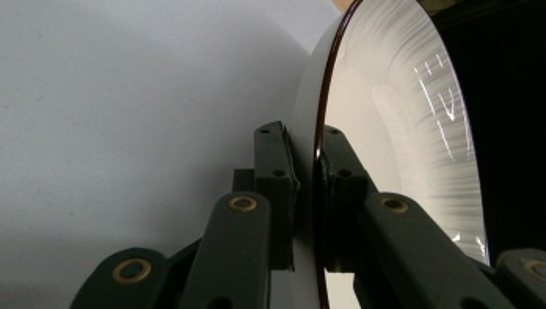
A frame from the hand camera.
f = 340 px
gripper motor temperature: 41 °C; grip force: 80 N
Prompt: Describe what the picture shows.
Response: A dark robotic gripper holds the edge of a shiny white dish with a brown rim, next to a plain pale surface.

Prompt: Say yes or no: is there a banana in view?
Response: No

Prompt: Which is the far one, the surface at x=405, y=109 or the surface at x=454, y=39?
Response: surface at x=454, y=39

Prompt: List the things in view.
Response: gripper, white dish with a brown rim, pale surface

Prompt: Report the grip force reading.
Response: 80 N

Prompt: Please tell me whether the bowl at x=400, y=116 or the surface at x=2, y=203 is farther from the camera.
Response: bowl at x=400, y=116

